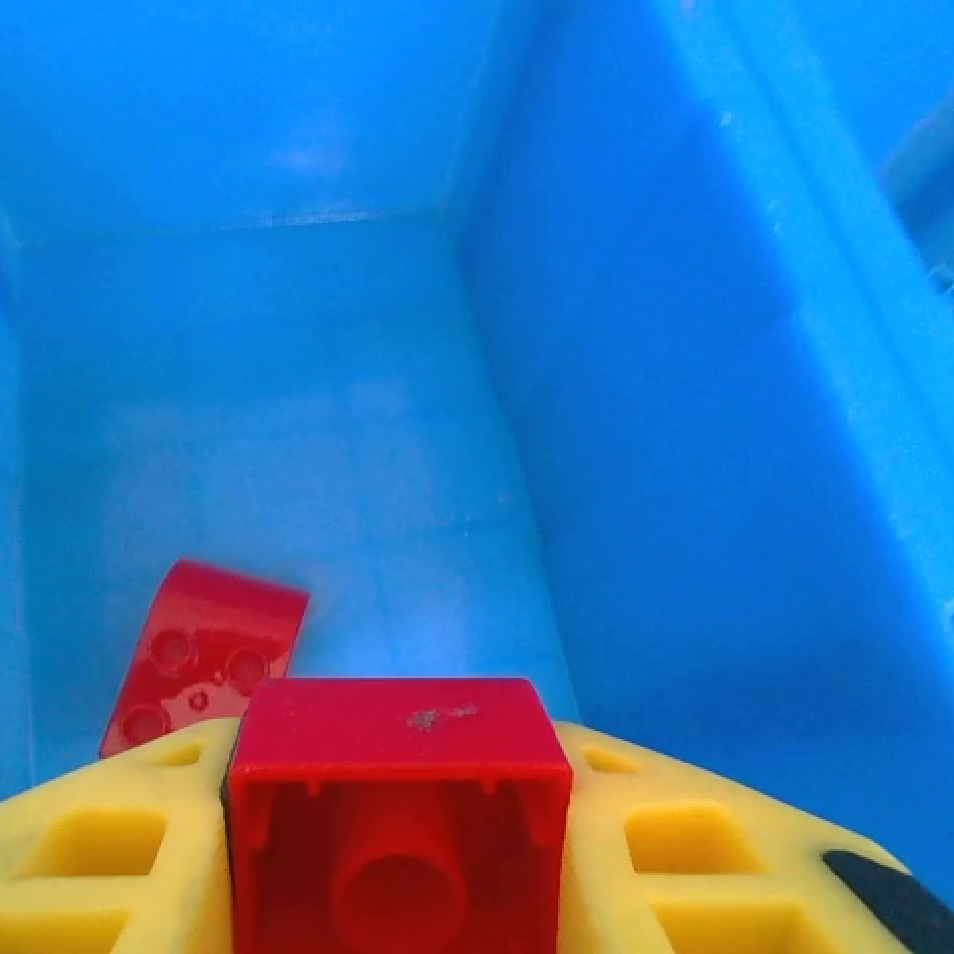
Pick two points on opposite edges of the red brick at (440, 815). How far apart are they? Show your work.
True size ≈ 2.9 cm
Endpoints: (227, 815), (565, 815)
Size in pixels = 565 - 227 = 338 px
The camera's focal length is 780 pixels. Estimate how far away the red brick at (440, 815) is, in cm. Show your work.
Depth = focal length * true size / size in pixels = 780 * 2.9 / 338 = 6.7 cm
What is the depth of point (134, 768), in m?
0.08
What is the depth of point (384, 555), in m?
0.19
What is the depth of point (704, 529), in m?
0.13
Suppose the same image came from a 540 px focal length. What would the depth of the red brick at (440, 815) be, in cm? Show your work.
Depth = focal length * true size / size in pixels = 540 * 2.9 / 338 = 4.6 cm
